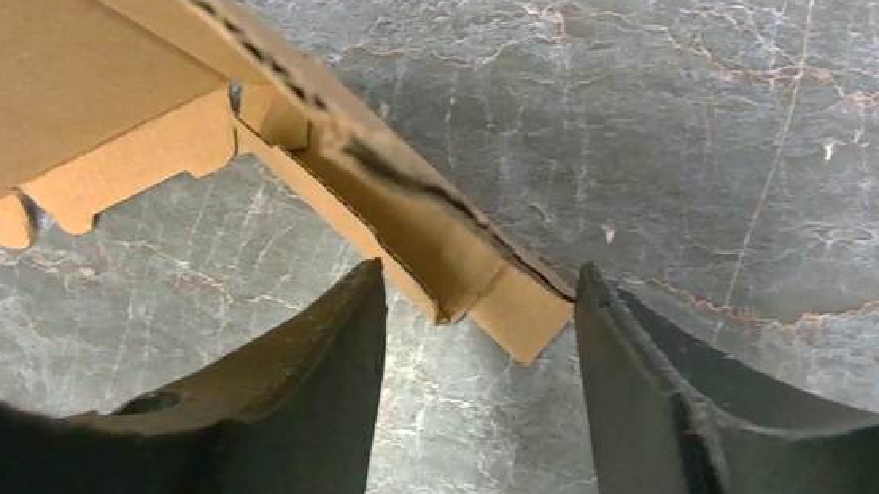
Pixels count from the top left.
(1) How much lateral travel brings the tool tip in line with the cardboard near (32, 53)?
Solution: 101 mm left
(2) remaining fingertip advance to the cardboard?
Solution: 42 mm
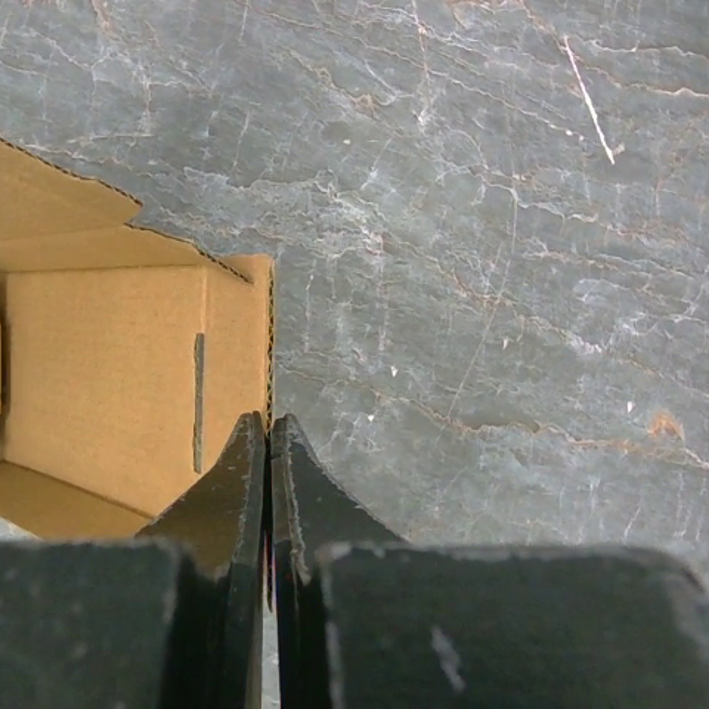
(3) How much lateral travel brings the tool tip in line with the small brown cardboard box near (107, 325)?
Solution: 53 mm left
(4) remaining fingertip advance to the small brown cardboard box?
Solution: 56 mm
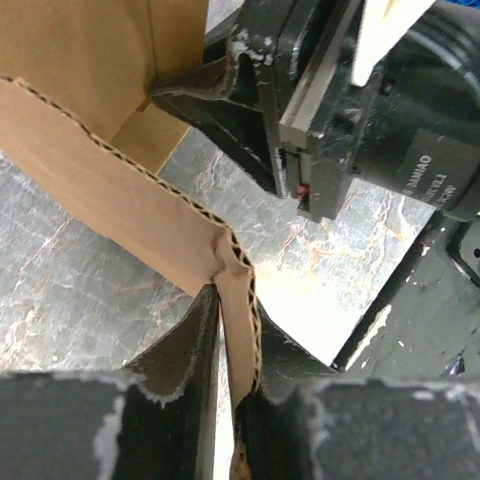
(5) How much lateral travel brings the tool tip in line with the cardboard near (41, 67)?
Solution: 57 mm left
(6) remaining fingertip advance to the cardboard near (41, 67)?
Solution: 47 mm
